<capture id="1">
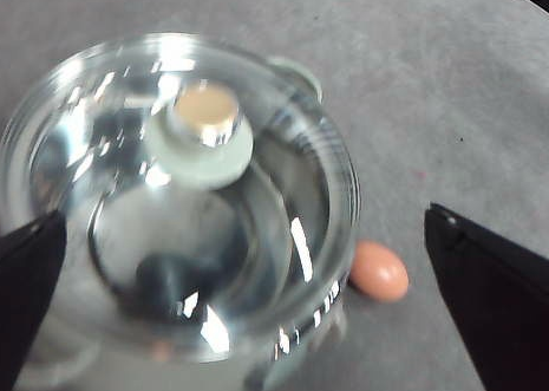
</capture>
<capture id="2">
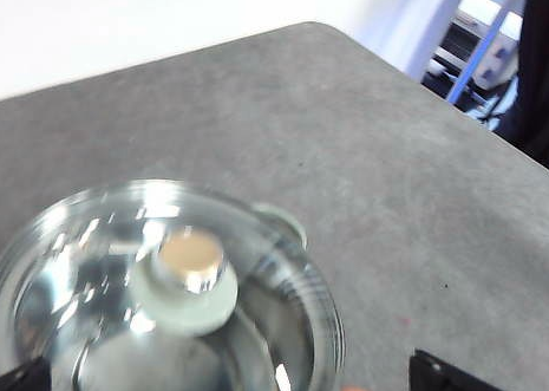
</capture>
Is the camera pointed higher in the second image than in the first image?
Yes
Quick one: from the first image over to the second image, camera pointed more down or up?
Up
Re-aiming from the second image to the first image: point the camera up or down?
Down
